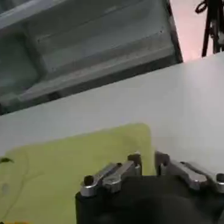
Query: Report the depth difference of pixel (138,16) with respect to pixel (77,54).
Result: -20.9 centimetres
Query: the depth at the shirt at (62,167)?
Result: 31.6 centimetres
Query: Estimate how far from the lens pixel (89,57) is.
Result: 135.0 centimetres
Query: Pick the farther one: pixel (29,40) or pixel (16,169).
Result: pixel (29,40)
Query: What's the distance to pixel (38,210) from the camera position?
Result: 26.0 centimetres
